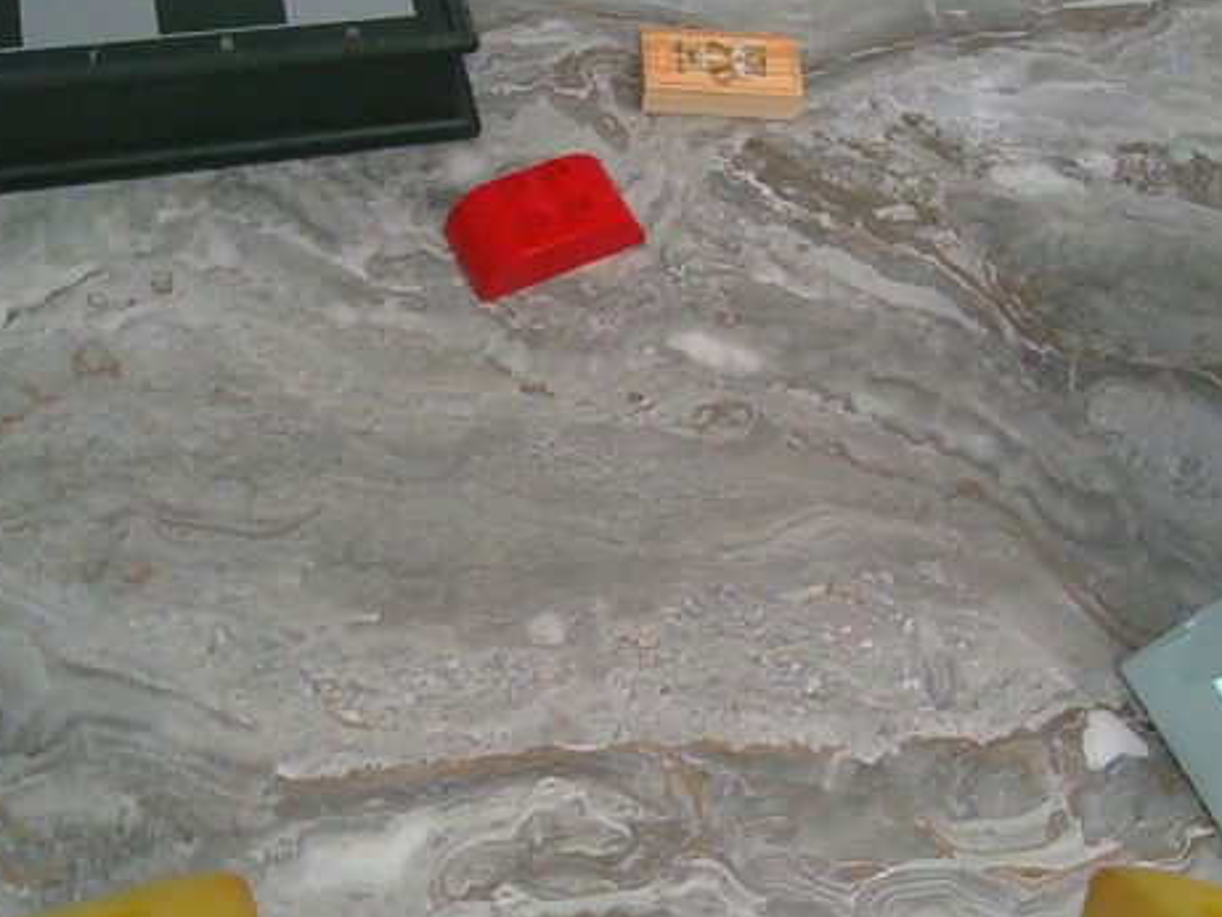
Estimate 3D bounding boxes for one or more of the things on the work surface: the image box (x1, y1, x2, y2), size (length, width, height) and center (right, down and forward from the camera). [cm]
1. red toy block: [445, 154, 644, 302], [6.1, 3.6, 1.9], [-2.3, -7.8, 36.5] cm

